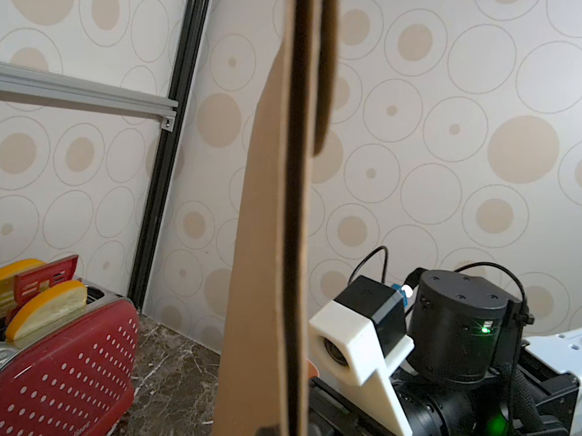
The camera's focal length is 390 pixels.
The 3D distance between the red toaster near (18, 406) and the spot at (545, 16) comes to 870 mm.
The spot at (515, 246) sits 693 mm from the camera.
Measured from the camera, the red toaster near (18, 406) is 385 mm away.
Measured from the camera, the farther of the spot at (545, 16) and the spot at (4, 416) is the spot at (545, 16).
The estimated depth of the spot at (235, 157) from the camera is 835 mm.
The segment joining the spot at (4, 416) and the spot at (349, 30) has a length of 731 mm.
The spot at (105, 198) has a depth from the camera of 762 mm.
